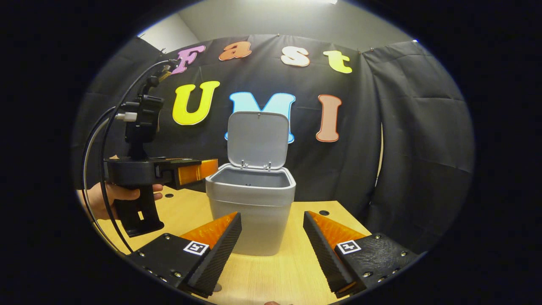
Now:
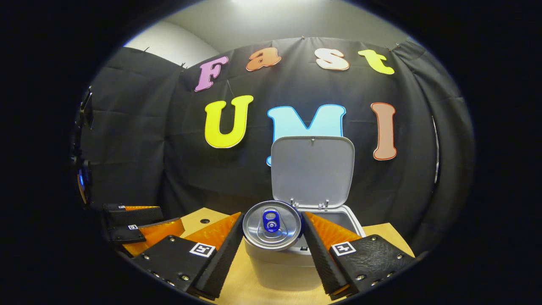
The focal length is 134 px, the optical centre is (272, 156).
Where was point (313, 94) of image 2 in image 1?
[271, 84]
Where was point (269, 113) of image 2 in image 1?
[231, 97]
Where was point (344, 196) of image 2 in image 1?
[283, 160]
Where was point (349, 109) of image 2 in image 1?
[298, 98]
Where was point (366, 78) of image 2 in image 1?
[321, 74]
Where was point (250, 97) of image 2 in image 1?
[217, 83]
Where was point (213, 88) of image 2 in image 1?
[185, 73]
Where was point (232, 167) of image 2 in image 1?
[194, 142]
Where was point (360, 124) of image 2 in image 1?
[306, 110]
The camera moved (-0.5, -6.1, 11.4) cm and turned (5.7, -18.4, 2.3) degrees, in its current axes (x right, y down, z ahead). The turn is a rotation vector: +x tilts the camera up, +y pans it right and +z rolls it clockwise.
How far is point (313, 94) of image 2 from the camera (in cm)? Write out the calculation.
In image 1: (271, 84)
Lens distortion: too large to triangulate
Depth by eye ≈ 51.3 cm
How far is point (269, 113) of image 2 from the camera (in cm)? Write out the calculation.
In image 1: (231, 97)
Lens distortion: too large to triangulate
Depth by eye ≈ 55.8 cm
